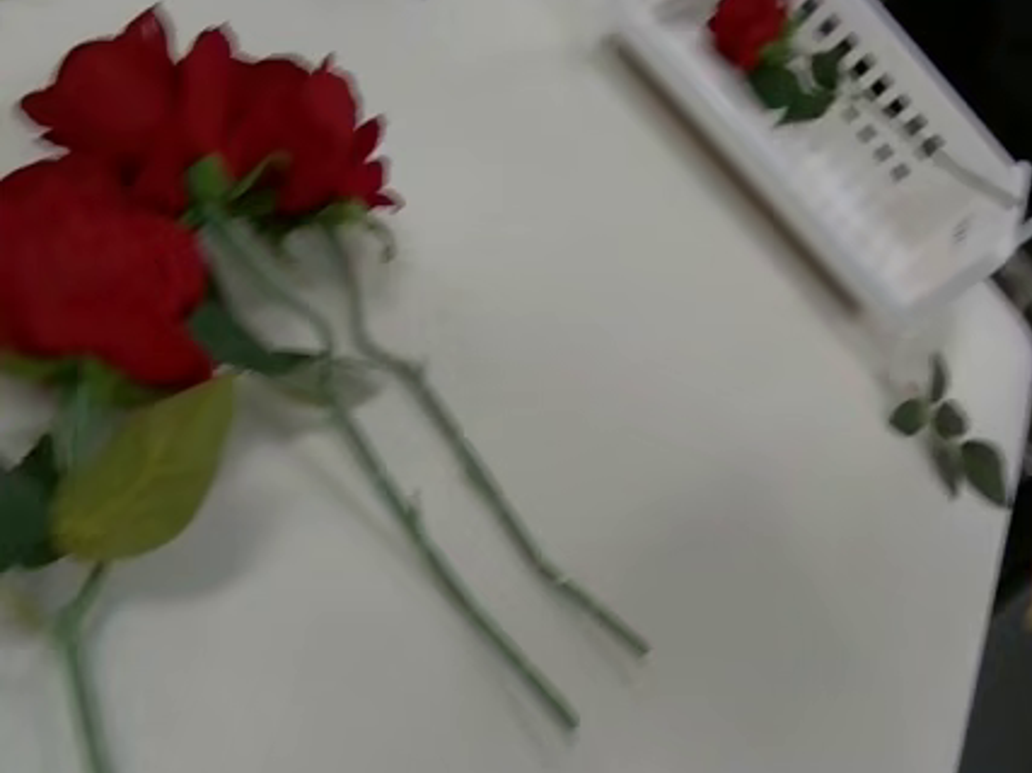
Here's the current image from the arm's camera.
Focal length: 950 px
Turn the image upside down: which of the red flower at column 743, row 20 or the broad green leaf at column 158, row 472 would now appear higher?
the broad green leaf
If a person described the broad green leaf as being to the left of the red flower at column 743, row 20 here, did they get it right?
yes
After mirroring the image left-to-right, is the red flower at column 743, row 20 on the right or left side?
left
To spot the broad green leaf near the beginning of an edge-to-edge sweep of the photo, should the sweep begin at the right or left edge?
left
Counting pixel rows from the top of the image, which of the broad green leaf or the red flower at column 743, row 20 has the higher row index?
the broad green leaf
